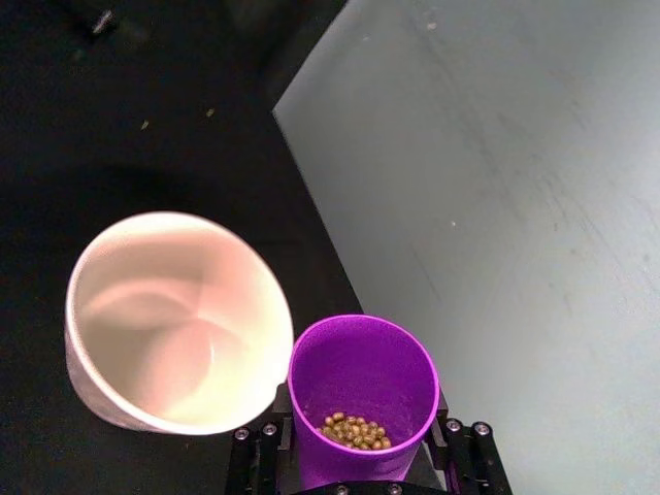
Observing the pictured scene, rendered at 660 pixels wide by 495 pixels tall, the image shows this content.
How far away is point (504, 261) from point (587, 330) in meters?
0.15

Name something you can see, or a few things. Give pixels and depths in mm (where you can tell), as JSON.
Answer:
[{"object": "bowl", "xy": [93, 382], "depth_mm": 180}, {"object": "cup", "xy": [361, 375], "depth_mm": 168}, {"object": "mung beans", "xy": [355, 430]}]

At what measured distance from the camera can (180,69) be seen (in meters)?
0.46

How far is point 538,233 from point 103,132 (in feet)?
1.94

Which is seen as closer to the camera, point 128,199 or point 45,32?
point 128,199

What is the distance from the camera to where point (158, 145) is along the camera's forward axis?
0.38 meters

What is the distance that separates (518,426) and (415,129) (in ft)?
1.76

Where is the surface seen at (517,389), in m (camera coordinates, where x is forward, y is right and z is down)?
(0.651, 0.303, 0.228)

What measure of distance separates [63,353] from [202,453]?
110 mm

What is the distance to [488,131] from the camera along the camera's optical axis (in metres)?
0.66

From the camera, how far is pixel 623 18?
0.55 metres

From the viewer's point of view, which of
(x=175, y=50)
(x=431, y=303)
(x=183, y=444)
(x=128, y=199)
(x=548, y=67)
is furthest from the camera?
(x=431, y=303)

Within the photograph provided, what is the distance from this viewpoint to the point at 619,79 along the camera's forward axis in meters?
0.55

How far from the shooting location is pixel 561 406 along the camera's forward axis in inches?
24.10

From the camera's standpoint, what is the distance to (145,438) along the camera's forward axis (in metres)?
0.25

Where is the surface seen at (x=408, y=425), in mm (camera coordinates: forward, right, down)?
(160, 31, 70)

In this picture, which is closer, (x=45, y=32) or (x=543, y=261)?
(x=45, y=32)

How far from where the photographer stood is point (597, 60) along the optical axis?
0.57 metres
